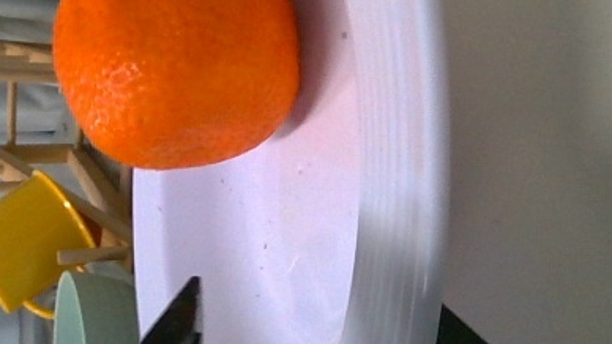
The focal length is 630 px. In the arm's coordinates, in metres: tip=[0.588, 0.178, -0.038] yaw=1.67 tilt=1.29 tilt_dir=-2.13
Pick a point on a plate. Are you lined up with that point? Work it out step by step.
Plate: at (309, 234)
Going straight down, the gripper lands at: (519, 285)
Error right in the image: about -0.077 m
Error up in the image: about 0.007 m
Image right, in the arm's axes = (cos(yaw), sin(yaw)) = (cos(1.67), sin(1.67)) = (-0.099, 0.995)
Image up, in the arm's axes = (-sin(yaw), cos(yaw)) = (-0.995, -0.099)
Move = error right * image right + error up * image up = -0.077 * (-0.099, 0.995) + 0.007 * (-0.995, -0.099) = (0.001, -0.077) m
Goal = tip + move = (0.588, 0.178) + (0.001, -0.077) = (0.589, 0.101) m
Length of the move = sqrt(0.001^2 + (-0.077)^2) = 0.077 m
Lined up (within 0.02 m)? 0.077 >= 0.02, so no
